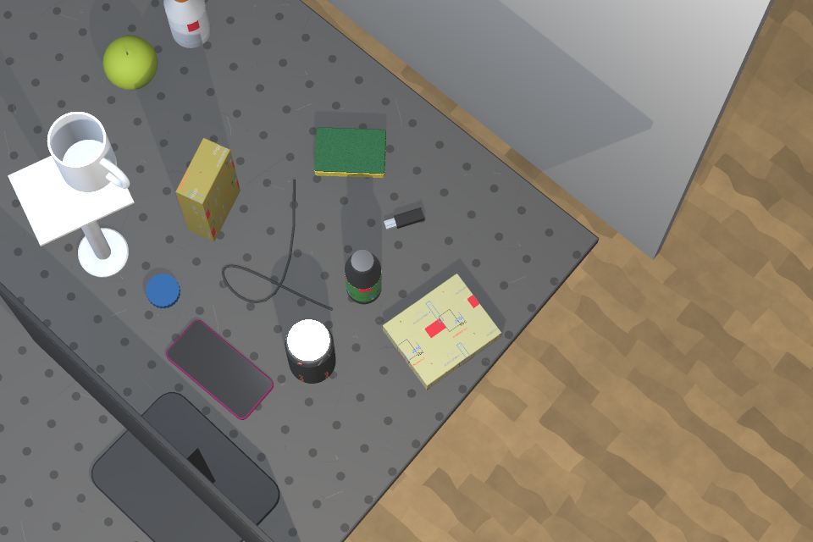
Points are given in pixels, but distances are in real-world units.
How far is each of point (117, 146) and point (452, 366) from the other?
0.572 meters

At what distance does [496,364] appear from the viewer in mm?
3904

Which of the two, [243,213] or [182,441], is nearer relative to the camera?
[182,441]

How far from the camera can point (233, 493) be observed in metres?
2.936

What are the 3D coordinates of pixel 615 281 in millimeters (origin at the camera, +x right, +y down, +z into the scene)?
(378, 19, 3943)

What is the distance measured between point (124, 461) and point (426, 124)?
63.3 centimetres

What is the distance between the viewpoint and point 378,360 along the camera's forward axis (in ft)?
9.818

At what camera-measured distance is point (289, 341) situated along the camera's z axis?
286.1cm

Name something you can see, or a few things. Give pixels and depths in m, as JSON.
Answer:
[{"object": "box", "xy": [442, 331], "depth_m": 2.970}]

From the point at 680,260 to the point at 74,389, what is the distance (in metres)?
1.373

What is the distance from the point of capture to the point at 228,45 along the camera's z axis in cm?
310.6

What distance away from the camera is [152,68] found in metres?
3.043

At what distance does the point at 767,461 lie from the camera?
3862 millimetres

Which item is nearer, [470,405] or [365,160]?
[365,160]

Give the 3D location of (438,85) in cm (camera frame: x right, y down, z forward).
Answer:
(5.9, -34.2, 401.7)

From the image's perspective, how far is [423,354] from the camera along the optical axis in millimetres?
2962

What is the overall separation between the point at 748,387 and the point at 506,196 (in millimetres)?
1016

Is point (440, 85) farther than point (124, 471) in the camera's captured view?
Yes
